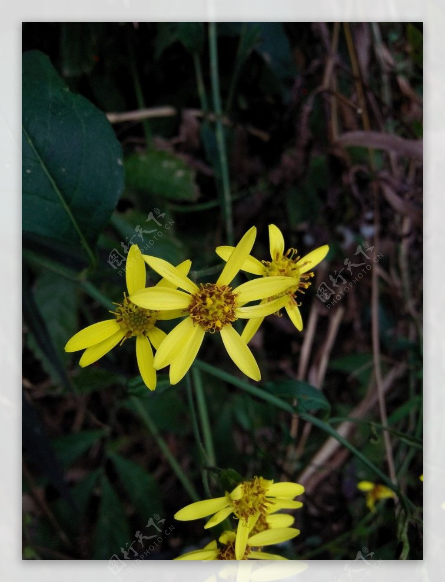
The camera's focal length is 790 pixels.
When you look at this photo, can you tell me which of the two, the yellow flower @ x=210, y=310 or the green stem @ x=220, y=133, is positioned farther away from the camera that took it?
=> the green stem
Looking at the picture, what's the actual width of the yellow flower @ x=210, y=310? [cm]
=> 3.3 centimeters
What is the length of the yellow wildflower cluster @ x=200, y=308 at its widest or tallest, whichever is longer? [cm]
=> 5.9 centimeters
